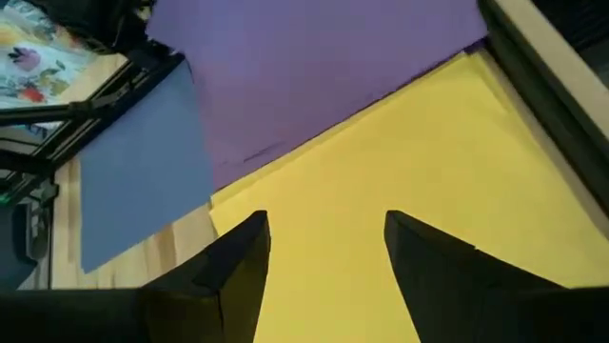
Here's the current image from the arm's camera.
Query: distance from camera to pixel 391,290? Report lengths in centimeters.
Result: approx. 25.4 cm
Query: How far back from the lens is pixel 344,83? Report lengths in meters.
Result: approx. 0.318 m
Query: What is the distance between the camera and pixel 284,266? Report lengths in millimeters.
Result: approx. 309 mm
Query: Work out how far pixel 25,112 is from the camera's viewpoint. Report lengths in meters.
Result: approx. 0.485 m
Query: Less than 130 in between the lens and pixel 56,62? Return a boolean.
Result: true
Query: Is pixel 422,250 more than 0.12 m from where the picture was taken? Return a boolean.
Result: false
